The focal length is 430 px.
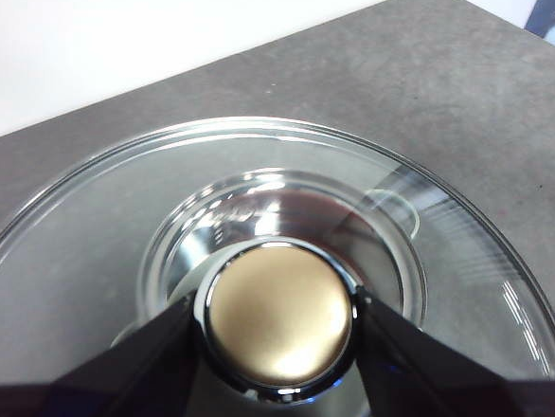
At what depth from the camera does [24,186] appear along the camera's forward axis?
0.614 meters

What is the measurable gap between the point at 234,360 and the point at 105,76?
708 millimetres

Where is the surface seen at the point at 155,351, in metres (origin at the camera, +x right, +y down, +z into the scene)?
(-0.021, 0.025, 0.075)

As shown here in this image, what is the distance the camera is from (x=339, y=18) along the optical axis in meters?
0.944

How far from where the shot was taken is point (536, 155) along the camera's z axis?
0.668 metres

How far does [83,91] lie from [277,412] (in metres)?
0.707

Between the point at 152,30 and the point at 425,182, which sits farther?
the point at 152,30

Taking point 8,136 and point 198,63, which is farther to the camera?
point 198,63

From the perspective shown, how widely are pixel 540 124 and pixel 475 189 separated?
207mm

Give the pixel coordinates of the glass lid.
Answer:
(81, 244)

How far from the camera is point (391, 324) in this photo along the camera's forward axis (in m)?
0.086

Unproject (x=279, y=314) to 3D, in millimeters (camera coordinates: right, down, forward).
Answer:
(1, 24, 98)

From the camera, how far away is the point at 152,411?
0.075 meters

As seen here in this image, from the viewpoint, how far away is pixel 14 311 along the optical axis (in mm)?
488

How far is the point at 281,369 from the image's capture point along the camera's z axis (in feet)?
0.300

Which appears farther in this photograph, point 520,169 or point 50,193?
point 520,169

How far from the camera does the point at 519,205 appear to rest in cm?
60.4

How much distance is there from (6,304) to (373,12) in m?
0.889
